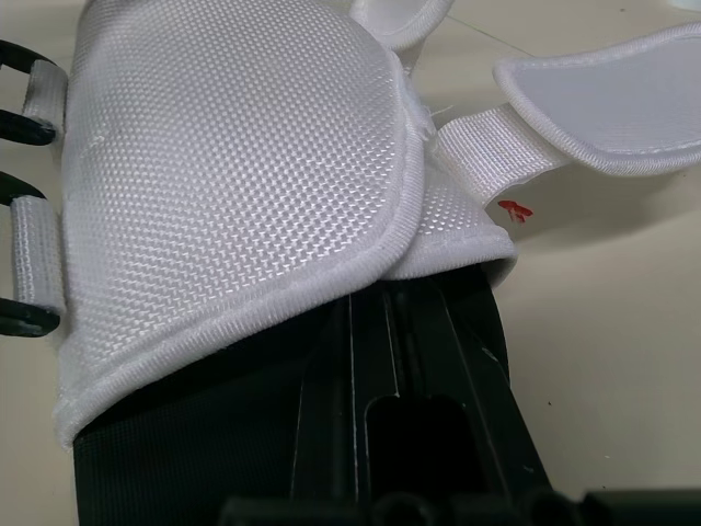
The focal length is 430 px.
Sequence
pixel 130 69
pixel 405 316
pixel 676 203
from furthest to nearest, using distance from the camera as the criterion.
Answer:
pixel 676 203 > pixel 130 69 > pixel 405 316

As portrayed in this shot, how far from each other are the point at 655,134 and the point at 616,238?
57 millimetres

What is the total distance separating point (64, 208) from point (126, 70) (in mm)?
34

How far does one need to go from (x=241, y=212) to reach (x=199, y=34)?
48 millimetres

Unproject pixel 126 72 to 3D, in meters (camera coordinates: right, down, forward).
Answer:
(-0.050, -0.043, 0.096)

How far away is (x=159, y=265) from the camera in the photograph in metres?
0.08

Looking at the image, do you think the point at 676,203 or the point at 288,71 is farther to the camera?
the point at 676,203

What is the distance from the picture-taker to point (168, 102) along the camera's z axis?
8.9 cm

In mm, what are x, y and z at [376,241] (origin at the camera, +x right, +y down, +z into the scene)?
(4, -4, 71)

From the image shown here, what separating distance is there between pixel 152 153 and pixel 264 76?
1.09 inches

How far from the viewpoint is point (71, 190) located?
9.3 centimetres

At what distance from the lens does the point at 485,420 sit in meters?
0.06

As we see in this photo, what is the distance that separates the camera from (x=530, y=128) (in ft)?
0.37

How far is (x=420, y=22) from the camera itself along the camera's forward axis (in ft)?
0.41

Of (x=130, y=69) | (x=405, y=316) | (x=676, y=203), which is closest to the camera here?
(x=405, y=316)

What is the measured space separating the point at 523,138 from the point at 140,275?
0.10 metres

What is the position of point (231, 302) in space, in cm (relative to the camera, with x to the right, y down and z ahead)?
(-1.9, 0.6, 6.9)

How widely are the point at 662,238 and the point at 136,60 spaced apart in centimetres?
16.5

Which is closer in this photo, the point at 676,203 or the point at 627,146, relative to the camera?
the point at 627,146

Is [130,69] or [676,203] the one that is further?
[676,203]

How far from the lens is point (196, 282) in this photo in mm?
73

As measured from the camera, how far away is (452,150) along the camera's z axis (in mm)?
116

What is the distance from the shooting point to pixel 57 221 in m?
0.10
